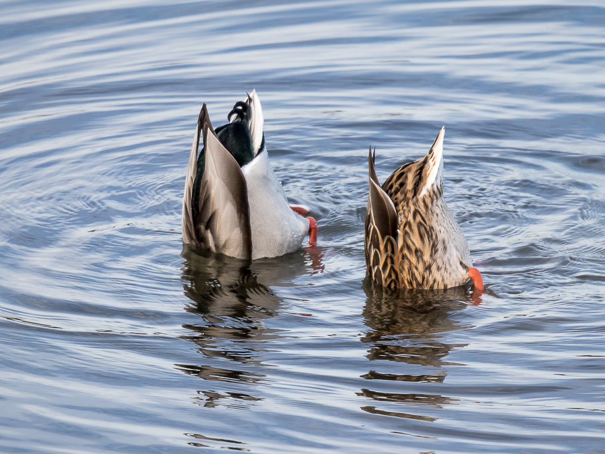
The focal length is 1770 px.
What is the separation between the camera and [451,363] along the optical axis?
952cm

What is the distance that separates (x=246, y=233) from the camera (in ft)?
41.6

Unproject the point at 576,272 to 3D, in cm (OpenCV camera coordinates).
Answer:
(180, 30, 1167)

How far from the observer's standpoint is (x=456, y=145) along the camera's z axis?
16.4 m

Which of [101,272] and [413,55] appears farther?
[413,55]

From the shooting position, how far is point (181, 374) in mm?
9305

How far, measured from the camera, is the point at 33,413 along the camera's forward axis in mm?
8421

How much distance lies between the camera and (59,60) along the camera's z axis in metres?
21.9

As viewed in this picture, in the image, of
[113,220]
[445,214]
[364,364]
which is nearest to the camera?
[364,364]

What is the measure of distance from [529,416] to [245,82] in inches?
482

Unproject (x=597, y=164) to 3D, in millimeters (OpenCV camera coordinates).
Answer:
(2539, -537, 15278)

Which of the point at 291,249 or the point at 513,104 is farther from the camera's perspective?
the point at 513,104

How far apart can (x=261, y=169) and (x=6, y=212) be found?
9.18 feet

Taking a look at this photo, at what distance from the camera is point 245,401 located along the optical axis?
28.5 ft

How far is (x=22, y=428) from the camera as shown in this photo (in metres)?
8.16

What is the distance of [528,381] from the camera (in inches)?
356

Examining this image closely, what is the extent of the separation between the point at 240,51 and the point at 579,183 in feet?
27.3

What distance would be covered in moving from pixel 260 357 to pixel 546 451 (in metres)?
2.42

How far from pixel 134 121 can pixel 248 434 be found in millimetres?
10695

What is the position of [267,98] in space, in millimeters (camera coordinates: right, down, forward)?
(-387, -1410, 19465)

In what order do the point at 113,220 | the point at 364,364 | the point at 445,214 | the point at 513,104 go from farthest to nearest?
1. the point at 513,104
2. the point at 113,220
3. the point at 445,214
4. the point at 364,364

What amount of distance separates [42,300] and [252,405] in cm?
302

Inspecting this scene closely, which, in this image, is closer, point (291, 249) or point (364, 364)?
point (364, 364)
